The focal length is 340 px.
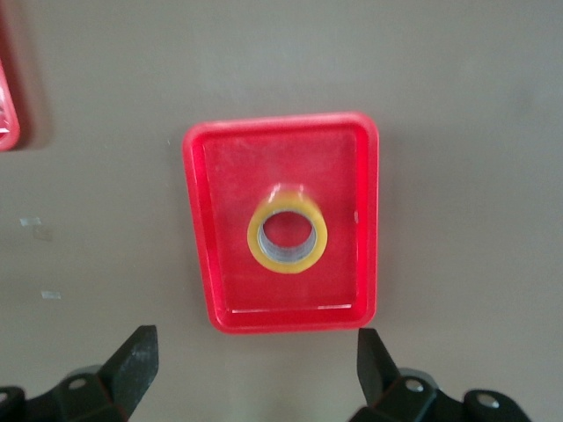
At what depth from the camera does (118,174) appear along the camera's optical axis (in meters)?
0.51

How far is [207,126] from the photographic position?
0.45 m

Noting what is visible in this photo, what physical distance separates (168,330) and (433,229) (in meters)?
0.47

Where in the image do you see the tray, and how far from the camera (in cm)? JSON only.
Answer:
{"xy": [343, 176], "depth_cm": 49.9}

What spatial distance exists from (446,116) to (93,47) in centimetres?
49.0

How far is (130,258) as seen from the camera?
54.7 centimetres

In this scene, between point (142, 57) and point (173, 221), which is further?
point (173, 221)

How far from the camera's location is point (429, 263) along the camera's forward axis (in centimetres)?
53.9

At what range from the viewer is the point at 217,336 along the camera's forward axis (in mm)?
590

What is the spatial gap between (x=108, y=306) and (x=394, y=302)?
48.2cm

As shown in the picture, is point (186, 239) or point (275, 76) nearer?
point (275, 76)

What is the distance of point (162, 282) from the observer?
0.56 meters

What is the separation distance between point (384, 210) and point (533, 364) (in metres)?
0.40

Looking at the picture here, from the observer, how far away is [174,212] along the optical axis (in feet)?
1.71

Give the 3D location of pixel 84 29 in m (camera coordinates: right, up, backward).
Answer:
(-0.264, 0.243, -0.447)

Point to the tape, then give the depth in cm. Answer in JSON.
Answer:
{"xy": [287, 265], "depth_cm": 49.1}

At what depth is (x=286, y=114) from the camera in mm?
474

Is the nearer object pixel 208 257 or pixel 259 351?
pixel 208 257

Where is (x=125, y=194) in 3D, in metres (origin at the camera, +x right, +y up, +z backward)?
(-0.241, 0.027, -0.516)
